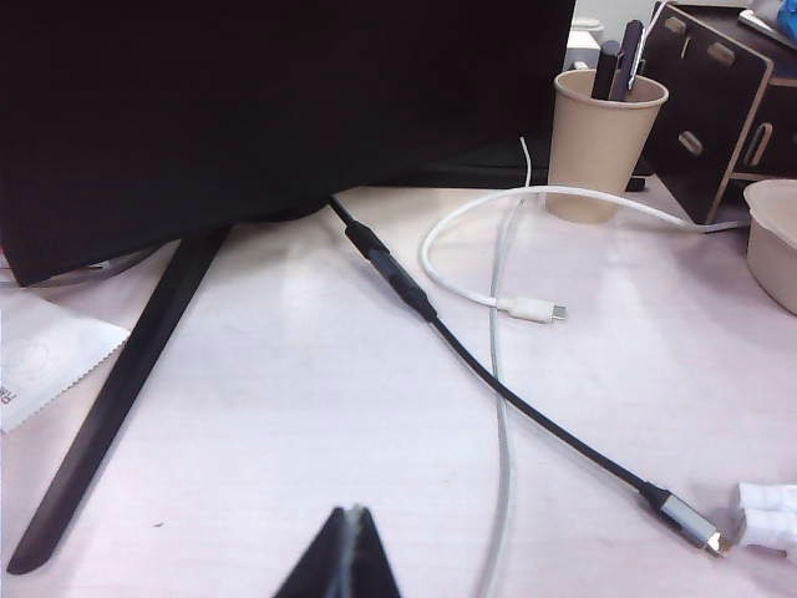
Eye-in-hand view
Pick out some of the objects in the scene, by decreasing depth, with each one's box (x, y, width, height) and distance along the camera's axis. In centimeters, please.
- white plastic object: [564, 30, 36, 40], 49.6 cm
- black pen: [609, 20, 35, 81], 39.6 cm
- brown paper cup: [545, 70, 124, 153], 38.2 cm
- black pen: [592, 40, 28, 61], 34.2 cm
- white paper packet: [0, 288, 128, 144], 29.5 cm
- black monitor: [0, 0, 574, 284], 25.5 cm
- white plastic object: [738, 482, 59, 31], 22.4 cm
- black USB-C cable: [329, 197, 401, 359], 21.9 cm
- gray cable: [476, 137, 56, 461], 20.8 cm

